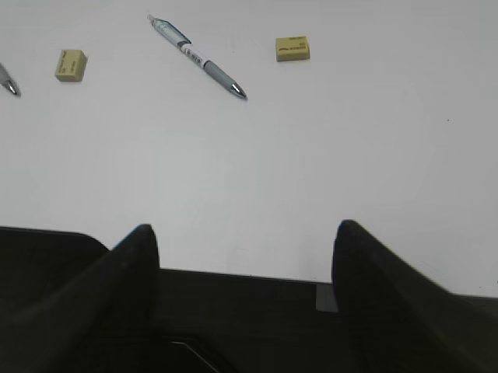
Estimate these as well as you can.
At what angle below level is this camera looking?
around 70 deg

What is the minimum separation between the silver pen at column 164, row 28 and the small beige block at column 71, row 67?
around 7.6 centimetres

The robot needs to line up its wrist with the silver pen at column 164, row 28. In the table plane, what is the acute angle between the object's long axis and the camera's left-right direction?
around 45 deg

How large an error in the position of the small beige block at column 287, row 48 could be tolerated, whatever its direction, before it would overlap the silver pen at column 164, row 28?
around 5.1 centimetres

